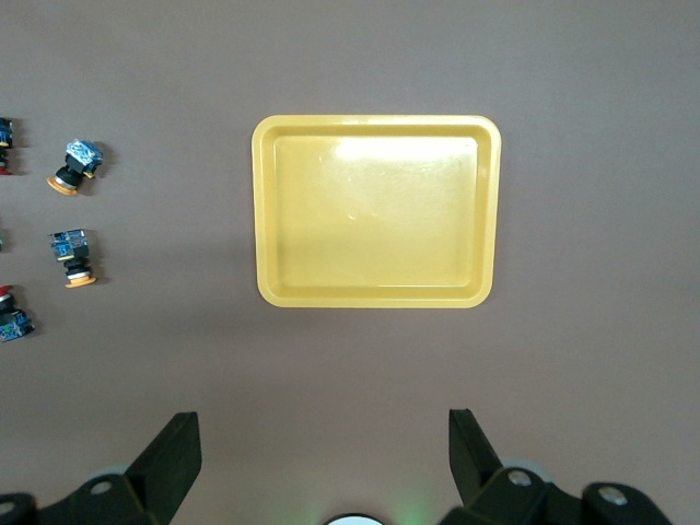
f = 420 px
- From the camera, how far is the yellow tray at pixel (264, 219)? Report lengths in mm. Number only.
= 586
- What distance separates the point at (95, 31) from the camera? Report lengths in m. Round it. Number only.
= 0.57
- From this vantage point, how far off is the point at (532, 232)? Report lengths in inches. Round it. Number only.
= 24
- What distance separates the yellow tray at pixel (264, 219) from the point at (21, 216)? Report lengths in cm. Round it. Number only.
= 37
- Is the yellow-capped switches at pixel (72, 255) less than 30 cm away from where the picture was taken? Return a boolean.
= False
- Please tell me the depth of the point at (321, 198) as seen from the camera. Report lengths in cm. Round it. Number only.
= 60
